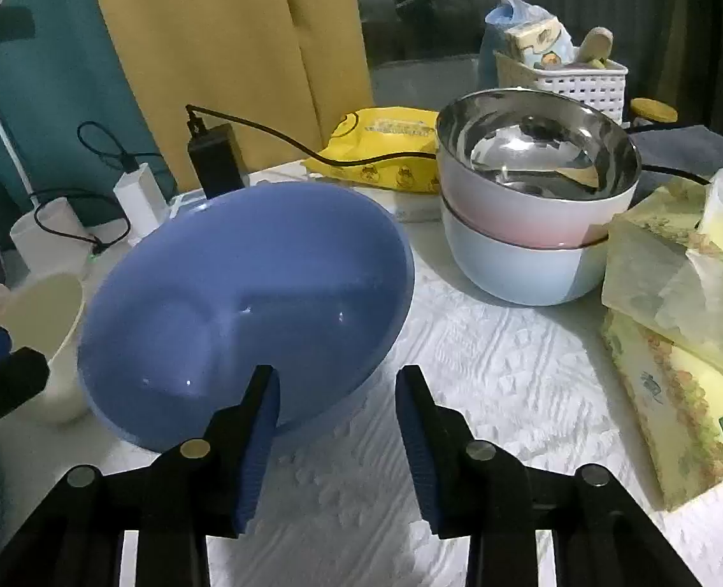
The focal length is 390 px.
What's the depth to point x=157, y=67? 27.5 cm
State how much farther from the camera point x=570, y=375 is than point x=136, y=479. 12.6 cm
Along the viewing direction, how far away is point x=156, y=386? 18.3 cm
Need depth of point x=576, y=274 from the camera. 18.0 cm
